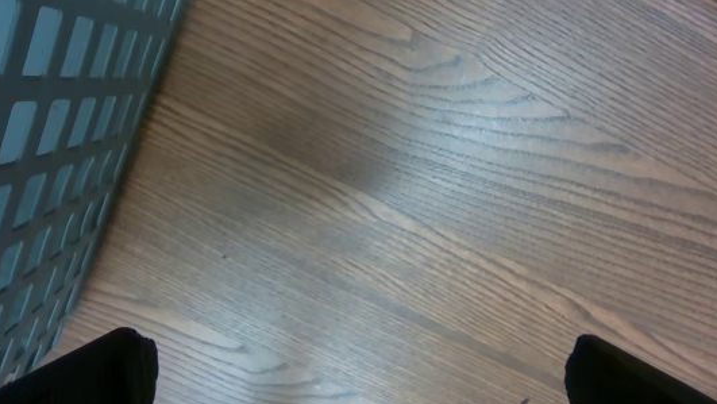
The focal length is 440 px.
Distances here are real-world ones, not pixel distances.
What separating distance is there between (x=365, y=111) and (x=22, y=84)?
0.212m

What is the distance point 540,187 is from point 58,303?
355 millimetres

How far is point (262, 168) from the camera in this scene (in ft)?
1.098

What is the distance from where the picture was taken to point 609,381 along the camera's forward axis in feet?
0.266

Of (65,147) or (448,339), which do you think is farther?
(448,339)

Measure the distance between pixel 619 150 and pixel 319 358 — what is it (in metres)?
0.291

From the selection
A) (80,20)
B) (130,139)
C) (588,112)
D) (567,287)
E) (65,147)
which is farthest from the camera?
(567,287)

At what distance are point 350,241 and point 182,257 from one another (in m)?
0.135

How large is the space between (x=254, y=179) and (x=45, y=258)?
5.63 inches

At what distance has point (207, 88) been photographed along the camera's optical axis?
12.65 inches

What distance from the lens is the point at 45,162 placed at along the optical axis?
196 mm

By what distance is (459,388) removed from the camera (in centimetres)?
37.8

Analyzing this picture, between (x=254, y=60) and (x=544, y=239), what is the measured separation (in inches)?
10.30

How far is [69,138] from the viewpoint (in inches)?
8.19

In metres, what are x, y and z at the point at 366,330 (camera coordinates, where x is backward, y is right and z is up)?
(-0.366, 0.007, -0.107)

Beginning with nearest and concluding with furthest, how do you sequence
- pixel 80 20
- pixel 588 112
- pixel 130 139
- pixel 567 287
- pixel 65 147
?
pixel 80 20 < pixel 65 147 < pixel 130 139 < pixel 588 112 < pixel 567 287

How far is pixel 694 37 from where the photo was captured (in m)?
0.313

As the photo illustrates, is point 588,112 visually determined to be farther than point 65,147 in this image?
Yes

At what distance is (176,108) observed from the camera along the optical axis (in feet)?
1.065

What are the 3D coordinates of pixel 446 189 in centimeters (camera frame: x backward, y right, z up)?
(-33.9, 6.8, 0.9)

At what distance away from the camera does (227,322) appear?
36.4cm

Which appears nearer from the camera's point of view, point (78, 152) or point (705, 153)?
point (78, 152)

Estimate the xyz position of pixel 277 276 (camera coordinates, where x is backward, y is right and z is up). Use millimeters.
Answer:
(-355, -65, -60)
